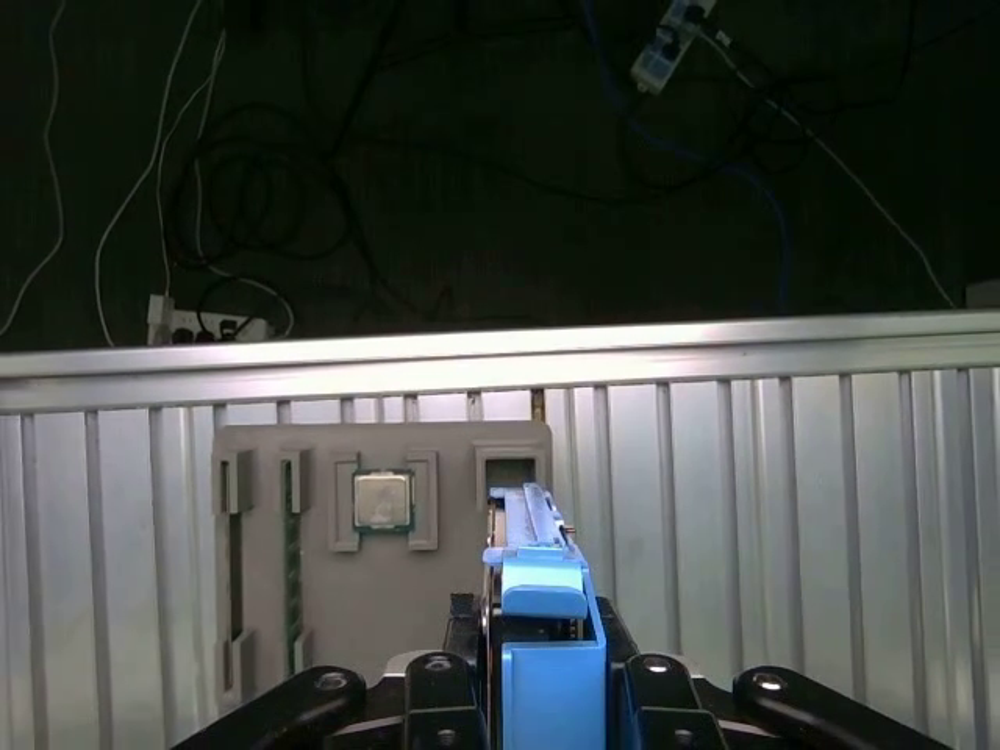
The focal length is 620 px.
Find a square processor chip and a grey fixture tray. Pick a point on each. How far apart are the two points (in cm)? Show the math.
Square processor chip: at (383, 503), depth ≈ 36.7 cm
Grey fixture tray: at (314, 611), depth ≈ 37.6 cm
Gap across the image ≈ 8.1 cm
Depth gap = 37.6 − 36.7 = 0.9 cm
Total distance = √(gap across the image² + depth gap²) = √(8.1² + 0.9²) = 8.1 cm
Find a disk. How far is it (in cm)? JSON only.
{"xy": [546, 600], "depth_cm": 13.3}
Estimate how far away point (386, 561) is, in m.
0.377
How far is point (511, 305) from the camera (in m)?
1.229
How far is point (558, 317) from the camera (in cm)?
123.2
